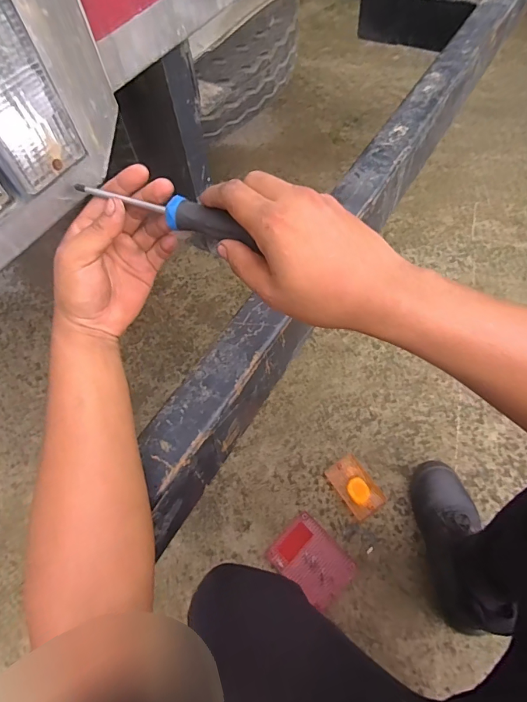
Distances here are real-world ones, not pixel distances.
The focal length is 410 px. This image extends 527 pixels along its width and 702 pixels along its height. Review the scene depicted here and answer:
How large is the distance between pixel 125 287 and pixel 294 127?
4.273ft

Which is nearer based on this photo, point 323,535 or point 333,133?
point 323,535

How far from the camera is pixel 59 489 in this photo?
0.31 m

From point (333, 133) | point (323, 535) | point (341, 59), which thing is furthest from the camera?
point (341, 59)

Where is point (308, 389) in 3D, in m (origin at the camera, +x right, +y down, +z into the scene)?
(0.107, 0.093, 0.976)

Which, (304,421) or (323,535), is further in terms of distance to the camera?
(304,421)

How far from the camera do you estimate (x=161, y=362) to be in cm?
103.3

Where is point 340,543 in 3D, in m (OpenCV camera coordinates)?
(0.154, 0.384, 0.807)

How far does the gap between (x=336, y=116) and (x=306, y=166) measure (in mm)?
274

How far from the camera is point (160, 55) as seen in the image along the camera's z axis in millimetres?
389

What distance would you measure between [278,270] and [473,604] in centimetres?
66.1

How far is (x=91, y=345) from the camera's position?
0.36 m

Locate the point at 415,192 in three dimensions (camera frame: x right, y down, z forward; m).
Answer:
(0.474, -0.495, 1.266)

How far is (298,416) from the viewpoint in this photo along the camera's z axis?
0.94 metres

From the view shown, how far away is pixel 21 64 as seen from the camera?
11.11 inches

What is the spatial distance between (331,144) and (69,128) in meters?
1.26

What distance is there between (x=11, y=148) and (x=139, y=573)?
334 millimetres

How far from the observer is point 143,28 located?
0.36 metres

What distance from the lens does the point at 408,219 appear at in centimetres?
120.1

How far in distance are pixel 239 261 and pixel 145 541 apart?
23.8 cm

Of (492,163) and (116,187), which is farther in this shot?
(492,163)

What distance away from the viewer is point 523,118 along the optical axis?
1.38 metres

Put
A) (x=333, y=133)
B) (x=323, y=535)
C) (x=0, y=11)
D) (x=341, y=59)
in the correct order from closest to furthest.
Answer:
(x=0, y=11) → (x=323, y=535) → (x=333, y=133) → (x=341, y=59)
